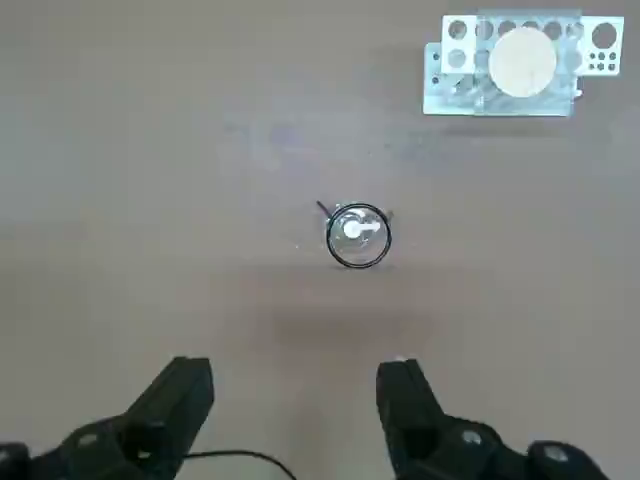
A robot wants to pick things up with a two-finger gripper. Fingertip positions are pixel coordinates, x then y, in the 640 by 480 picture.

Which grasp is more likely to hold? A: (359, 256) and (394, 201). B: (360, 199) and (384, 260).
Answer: B

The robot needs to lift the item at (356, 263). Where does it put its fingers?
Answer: [[326, 250], [390, 226]]

